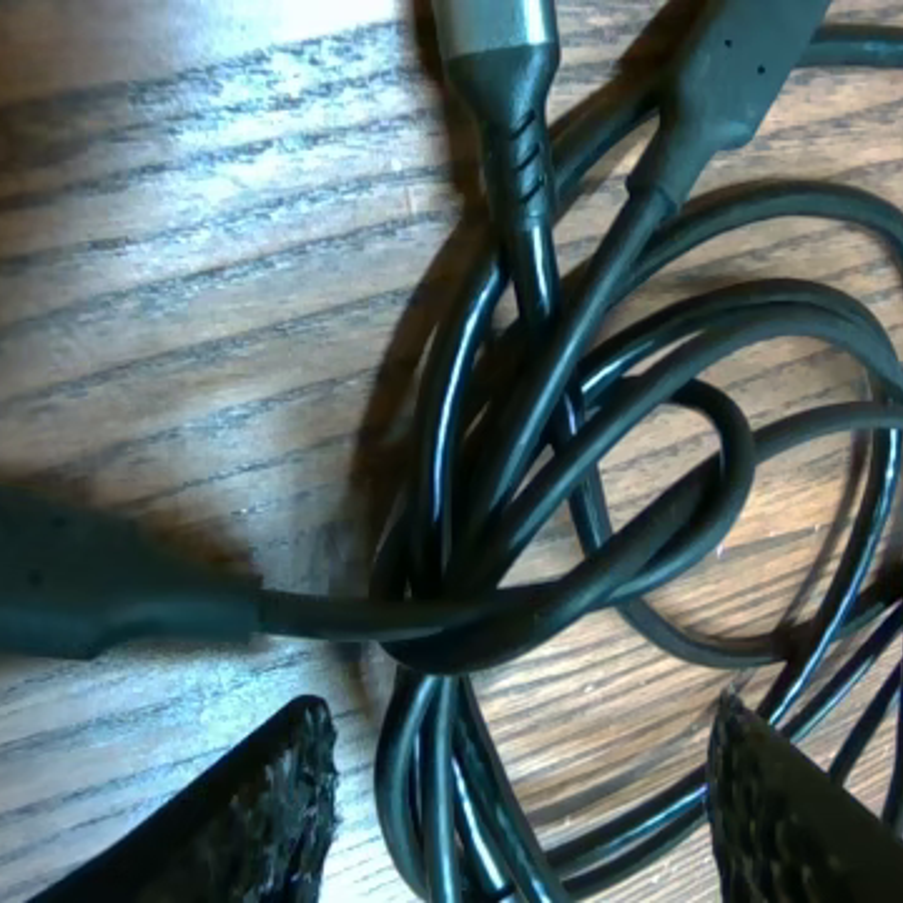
you're the gripper. is the plug seen at <738, 53> less than 35 mm from your fingertips?
No.
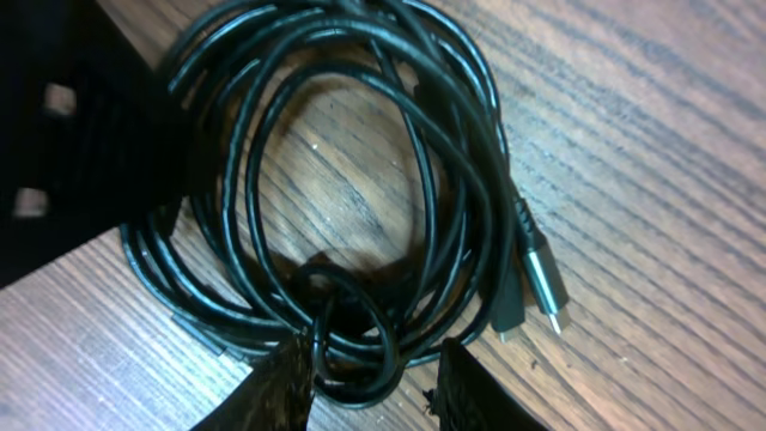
you're the gripper. is the plug seen at <541, 268> less than 100 mm from your fingertips?
Yes.
